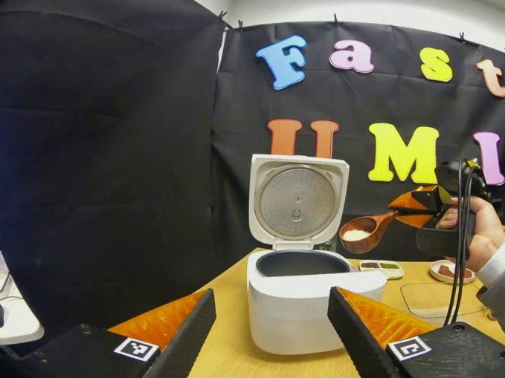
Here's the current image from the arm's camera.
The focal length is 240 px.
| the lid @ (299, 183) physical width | 22.1 centimetres |
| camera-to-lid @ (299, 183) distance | 52.4 centimetres |
